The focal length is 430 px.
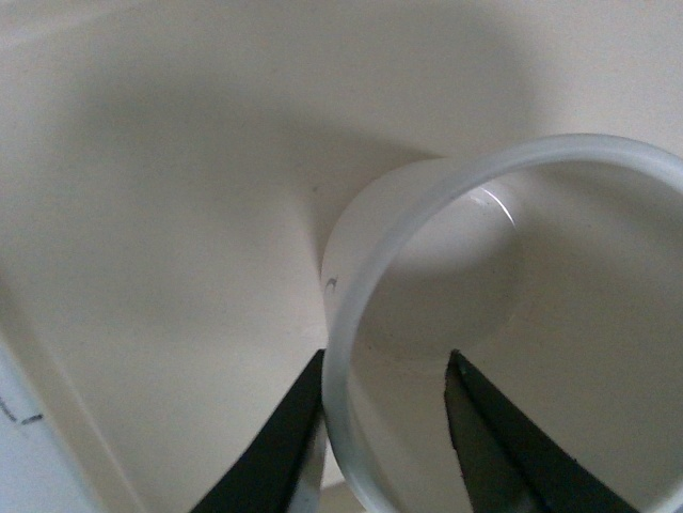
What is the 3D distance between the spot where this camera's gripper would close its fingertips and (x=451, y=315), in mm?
73

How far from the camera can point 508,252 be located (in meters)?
0.163

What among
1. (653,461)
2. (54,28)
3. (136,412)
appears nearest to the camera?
(653,461)

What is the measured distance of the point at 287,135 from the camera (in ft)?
0.499

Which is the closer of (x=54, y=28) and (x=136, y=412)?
(x=54, y=28)

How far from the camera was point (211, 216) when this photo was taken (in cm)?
15.6

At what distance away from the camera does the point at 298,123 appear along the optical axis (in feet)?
0.497

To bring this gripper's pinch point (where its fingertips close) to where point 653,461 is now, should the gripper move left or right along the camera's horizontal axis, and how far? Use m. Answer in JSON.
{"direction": "right", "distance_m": 0.064}

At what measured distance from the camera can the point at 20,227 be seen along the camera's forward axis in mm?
151

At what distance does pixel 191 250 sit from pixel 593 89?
162mm

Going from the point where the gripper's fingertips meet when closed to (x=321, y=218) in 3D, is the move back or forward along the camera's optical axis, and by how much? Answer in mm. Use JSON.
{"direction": "forward", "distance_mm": 57}

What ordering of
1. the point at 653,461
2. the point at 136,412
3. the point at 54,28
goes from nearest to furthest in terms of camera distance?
1. the point at 653,461
2. the point at 54,28
3. the point at 136,412

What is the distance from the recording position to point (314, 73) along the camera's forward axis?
0.149 m

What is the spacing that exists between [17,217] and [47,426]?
8.3cm

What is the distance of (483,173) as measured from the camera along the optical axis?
0.076m

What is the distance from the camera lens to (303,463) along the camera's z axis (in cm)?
6.7

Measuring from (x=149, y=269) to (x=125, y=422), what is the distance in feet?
0.211

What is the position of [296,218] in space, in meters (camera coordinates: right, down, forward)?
(-0.017, -0.016, 0.158)

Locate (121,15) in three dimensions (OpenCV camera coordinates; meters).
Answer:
(-0.073, -0.082, 0.140)

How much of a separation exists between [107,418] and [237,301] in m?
0.072

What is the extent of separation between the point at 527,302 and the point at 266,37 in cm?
13.5

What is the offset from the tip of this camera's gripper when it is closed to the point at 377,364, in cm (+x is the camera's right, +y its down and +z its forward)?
(0.5, 1.7, 6.0)

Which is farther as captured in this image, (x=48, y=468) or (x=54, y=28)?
(x=48, y=468)

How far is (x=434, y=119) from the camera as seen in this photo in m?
0.155

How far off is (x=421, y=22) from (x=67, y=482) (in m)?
0.224

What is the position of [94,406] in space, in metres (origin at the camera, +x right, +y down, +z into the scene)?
(-0.098, 0.057, 0.167)
